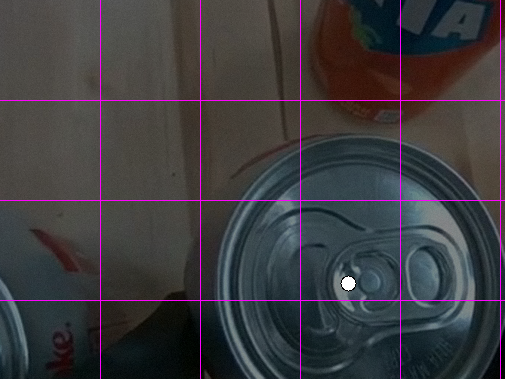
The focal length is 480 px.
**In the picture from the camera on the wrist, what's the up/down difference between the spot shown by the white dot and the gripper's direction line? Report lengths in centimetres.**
up 1.9 cm

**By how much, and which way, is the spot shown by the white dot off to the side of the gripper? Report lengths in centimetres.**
left 0.4 cm

